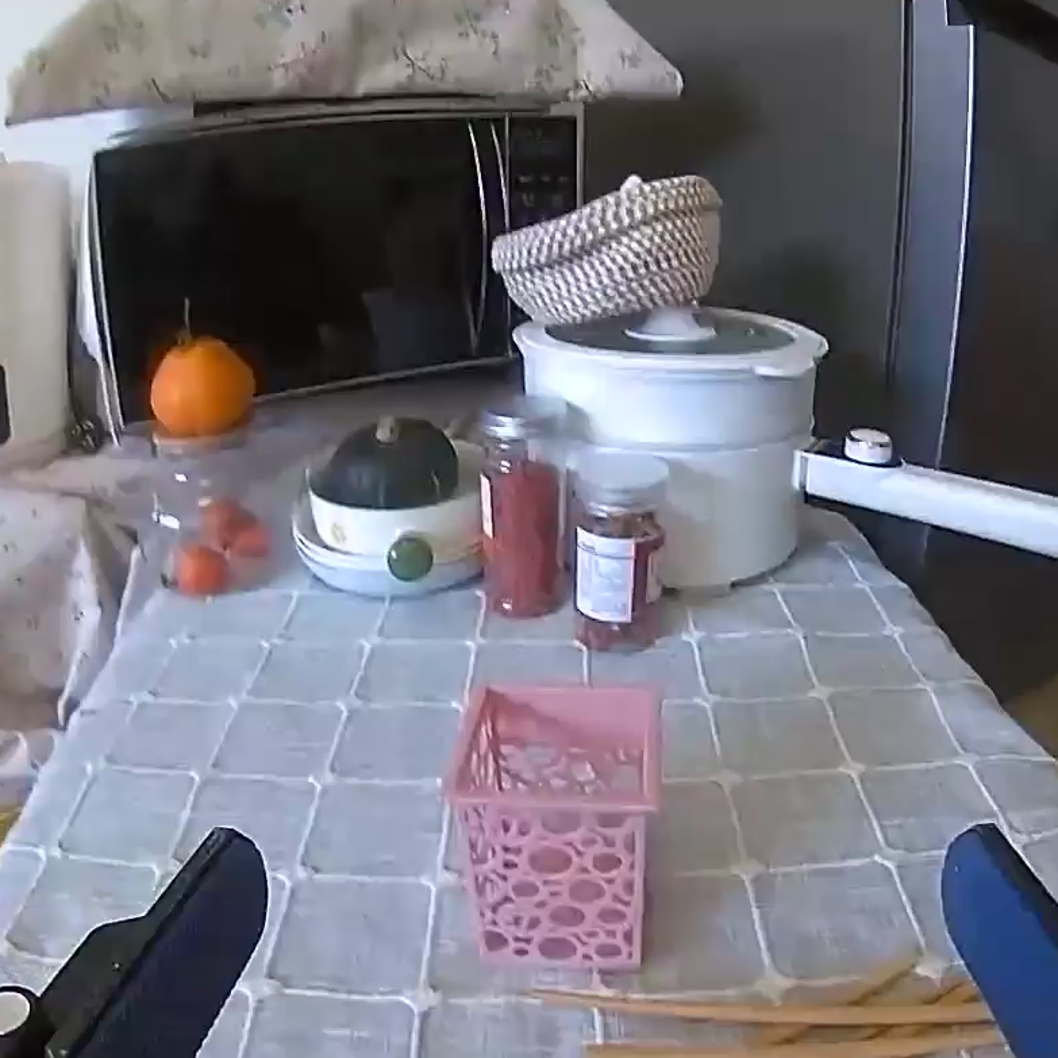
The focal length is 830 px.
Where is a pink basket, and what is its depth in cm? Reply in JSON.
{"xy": [553, 878], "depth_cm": 30.0}
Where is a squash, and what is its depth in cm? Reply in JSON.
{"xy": [200, 384], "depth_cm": 53.5}
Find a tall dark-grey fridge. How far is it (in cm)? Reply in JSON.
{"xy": [943, 6], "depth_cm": 51.7}
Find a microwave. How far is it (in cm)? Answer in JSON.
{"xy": [320, 238], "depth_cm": 63.1}
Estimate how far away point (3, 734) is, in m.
0.618
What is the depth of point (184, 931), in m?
0.083
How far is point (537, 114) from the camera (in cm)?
67.3
